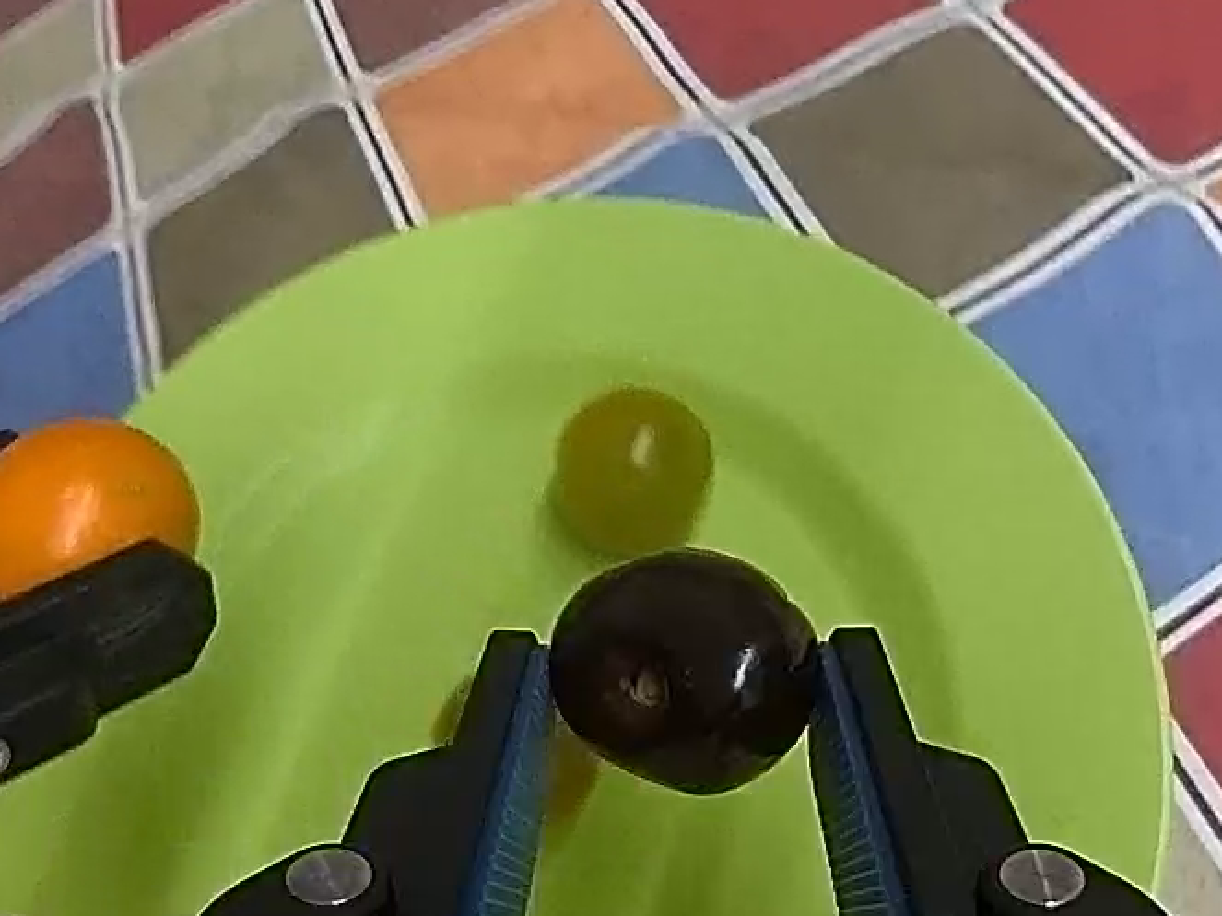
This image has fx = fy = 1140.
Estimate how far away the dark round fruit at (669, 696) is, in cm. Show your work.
True span ≈ 2.5 cm
Endpoints: (632, 771), (737, 560)
Span in the image = sqrt((737 - 632)^2 + (771 - 560)^2) = 236 px
Depth = focal length * true span / span in the image = 1140 * 2.5 / 236 = 12.1 cm
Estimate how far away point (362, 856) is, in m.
0.079
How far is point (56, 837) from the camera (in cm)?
17.9
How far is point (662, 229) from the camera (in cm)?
22.1
